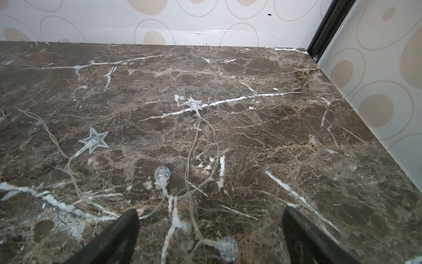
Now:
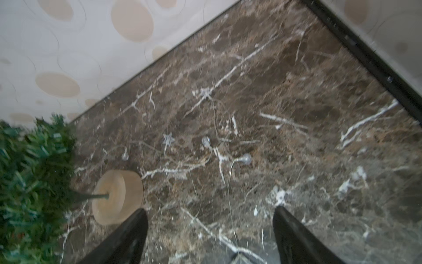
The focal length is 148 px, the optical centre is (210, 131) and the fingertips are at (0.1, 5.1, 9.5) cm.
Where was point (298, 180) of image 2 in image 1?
out of view
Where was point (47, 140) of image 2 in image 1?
out of view
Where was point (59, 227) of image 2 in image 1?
out of view
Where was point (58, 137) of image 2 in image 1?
out of view
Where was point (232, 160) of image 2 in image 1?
[197, 238]
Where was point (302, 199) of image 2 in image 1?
out of view
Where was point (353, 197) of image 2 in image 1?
out of view
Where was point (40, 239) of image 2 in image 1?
out of view
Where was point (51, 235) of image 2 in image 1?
out of view
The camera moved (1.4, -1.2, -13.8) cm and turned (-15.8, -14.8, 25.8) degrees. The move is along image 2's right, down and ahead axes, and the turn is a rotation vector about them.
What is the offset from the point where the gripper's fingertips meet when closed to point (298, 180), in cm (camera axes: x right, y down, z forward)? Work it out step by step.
Match in image 1: out of view, so can't triangulate
Depth ≈ 24.0 cm
Right of the camera ≈ 14.4 cm
Down from the camera ≈ 7.5 cm
From the fingertips = (right, down, depth) − fingertips = (14.4, 7.5, 24.0) − (0.1, 5.1, 9.5) = (14.3, 2.4, 14.5) cm
Between the fingers? no
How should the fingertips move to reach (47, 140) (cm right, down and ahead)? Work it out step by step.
Match in image 1: out of view, so can't triangulate
Depth ≈ 19.7 cm
Right of the camera = (x − centre x) × depth ÷ focal length = (47 − 210) × 19.7 ÷ 148 = -21.7 cm
Down from the camera = (y − centre y) × depth ÷ focal length = (140 − 131) × 19.7 ÷ 148 = 1.2 cm
From the fingertips = (right, down, depth) − fingertips = (-21.7, 1.2, 19.7) − (0.1, 5.1, 9.5) = (-21.8, -3.9, 10.2) cm
Between the fingers? no
